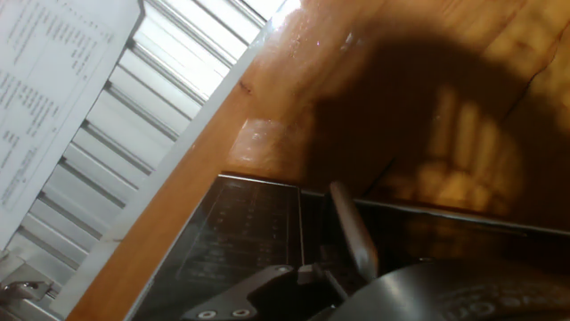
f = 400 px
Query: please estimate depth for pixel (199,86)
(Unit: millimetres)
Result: 378 mm
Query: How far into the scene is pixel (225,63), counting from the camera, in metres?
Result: 0.373 m
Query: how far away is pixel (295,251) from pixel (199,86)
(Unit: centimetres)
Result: 21.1 cm
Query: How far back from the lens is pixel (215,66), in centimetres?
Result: 37.3 cm
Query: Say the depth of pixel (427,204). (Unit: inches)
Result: 16.1 in
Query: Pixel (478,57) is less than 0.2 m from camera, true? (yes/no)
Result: no
